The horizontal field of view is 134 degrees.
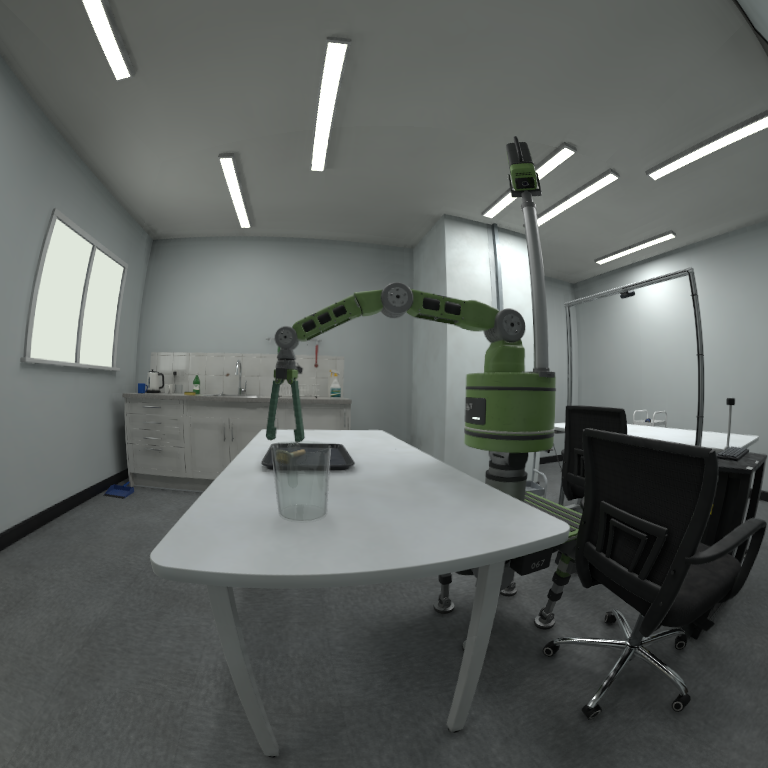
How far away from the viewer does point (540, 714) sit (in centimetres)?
56.3

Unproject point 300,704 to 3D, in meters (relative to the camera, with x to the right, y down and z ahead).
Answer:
(-0.265, 1.017, 0.663)

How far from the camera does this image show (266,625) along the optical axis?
106.2 centimetres

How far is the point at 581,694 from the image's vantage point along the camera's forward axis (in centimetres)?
59.5

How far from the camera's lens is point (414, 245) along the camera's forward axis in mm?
3618

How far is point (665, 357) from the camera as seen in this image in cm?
284.7

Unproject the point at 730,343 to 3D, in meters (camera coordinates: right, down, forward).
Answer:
(3.514, -0.411, 1.976)

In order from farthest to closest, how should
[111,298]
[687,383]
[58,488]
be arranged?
[687,383]
[111,298]
[58,488]

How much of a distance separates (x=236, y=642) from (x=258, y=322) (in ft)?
10.659

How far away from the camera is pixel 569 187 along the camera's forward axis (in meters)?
2.075

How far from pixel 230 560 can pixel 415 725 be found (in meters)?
0.849

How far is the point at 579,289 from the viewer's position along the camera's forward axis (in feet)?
13.940

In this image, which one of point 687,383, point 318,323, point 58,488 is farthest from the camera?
point 687,383

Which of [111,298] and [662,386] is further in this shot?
[662,386]

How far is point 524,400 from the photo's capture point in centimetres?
98.7

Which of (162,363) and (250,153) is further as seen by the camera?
(162,363)

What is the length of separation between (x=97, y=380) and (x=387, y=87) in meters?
3.181

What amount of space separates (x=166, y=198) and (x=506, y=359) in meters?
3.117

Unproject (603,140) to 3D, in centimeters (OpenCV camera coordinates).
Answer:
(147.4, -163.5, 142.1)

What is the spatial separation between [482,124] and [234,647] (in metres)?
2.596

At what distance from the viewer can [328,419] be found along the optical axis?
2.898 meters

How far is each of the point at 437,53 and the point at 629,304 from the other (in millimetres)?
3775

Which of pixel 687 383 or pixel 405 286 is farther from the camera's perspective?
pixel 687 383
